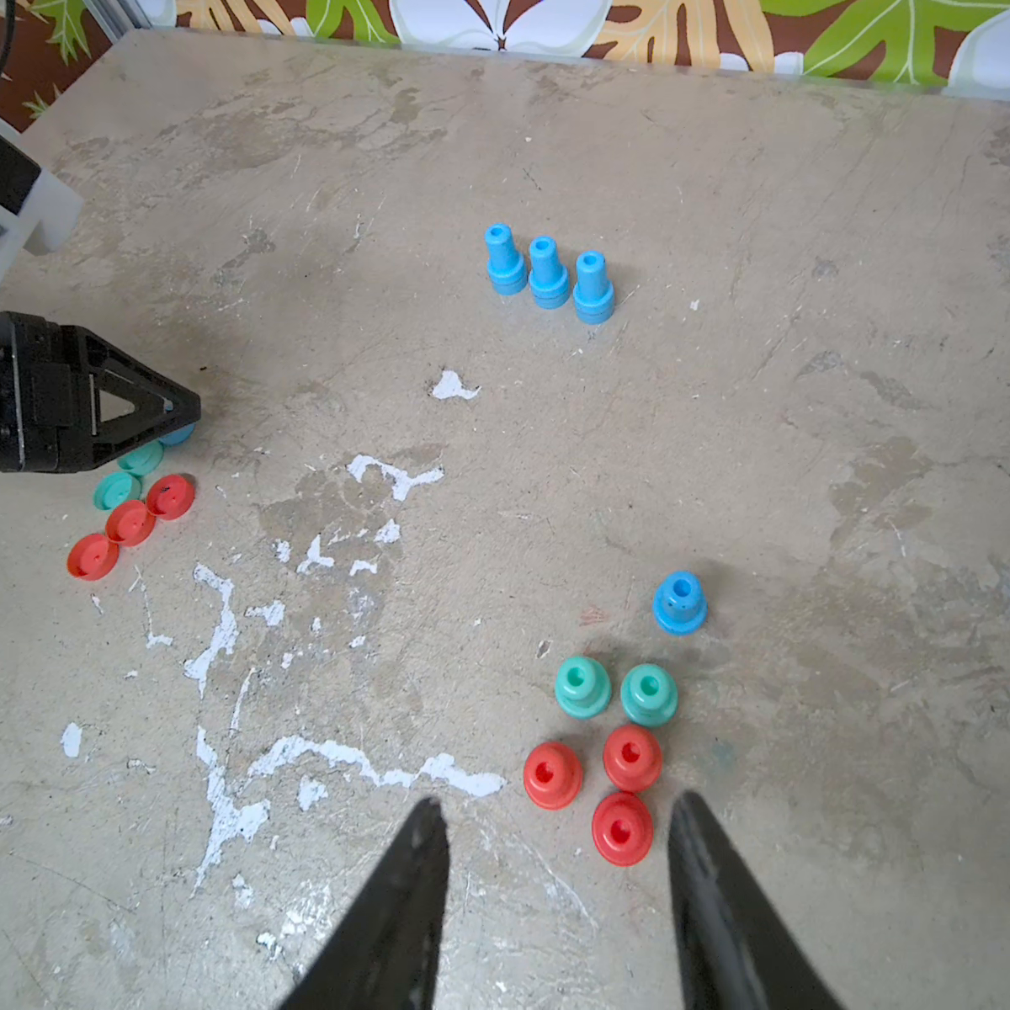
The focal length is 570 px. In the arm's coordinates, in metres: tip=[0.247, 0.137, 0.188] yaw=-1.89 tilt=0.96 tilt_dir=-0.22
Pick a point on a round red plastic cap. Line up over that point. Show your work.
Round red plastic cap: at (553, 773)
Going straight down, the gripper lands at: (605, 828)
Gap right in the picture: about -0.021 m
Gap up in the picture: about 0.018 m
Picture right, in the arm's axes = (cos(yaw), sin(yaw)) = (cos(-1.89), sin(-1.89)) = (-0.314, -0.949)
Picture up, in the arm's axes = (-sin(yaw), cos(yaw)) = (0.949, -0.314)
Move = gap right * picture right + gap up * picture up = -0.021 * (-0.314, -0.949) + 0.018 * (0.949, -0.314) = (0.024, 0.014) m
Target = tip + move = (0.247, 0.137) + (0.024, 0.014) = (0.271, 0.151) m
Distance to move = sqrt(0.024^2 + 0.014^2) = 0.028 m
Lined up before moving (within 0.02 m)? 0.028 >= 0.02, so no
